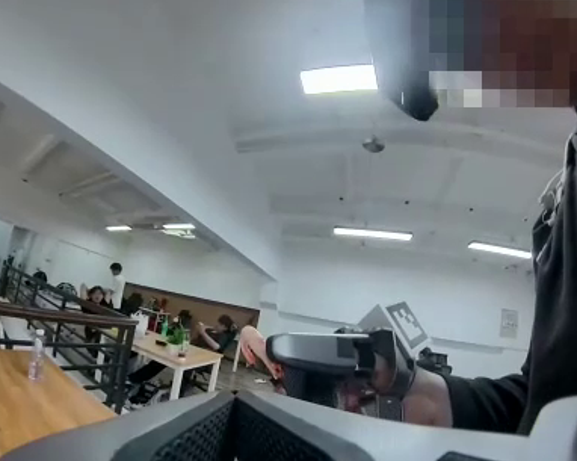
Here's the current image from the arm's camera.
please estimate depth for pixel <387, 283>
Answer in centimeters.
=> 367.4
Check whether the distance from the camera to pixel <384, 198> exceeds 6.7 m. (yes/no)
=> No.
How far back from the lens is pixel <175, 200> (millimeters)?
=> 1715
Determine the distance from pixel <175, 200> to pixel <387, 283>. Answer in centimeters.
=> 337.6
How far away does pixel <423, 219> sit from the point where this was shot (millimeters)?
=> 3188
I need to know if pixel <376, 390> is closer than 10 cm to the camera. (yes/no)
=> No.
